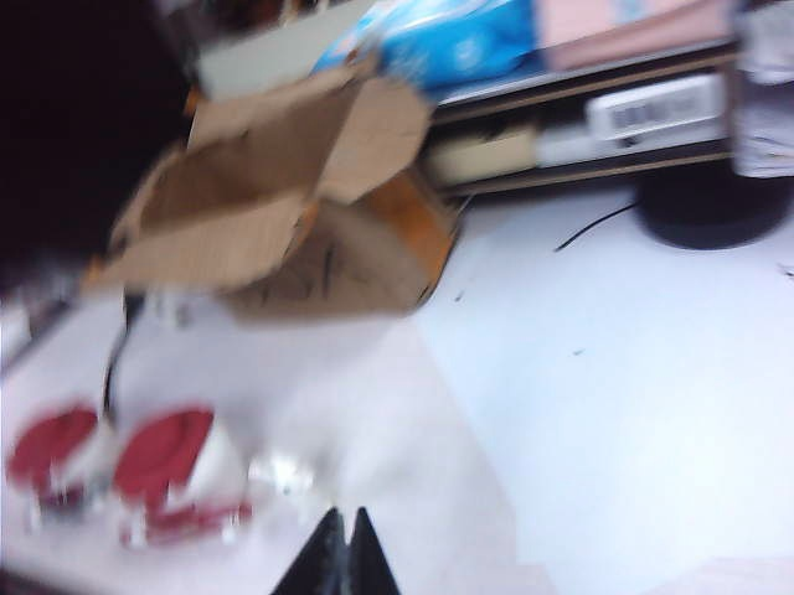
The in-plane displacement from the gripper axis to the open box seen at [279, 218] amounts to 7.2 centimeters left and 5.8 centimeters down.
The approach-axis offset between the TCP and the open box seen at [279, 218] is 25.5 centimeters.
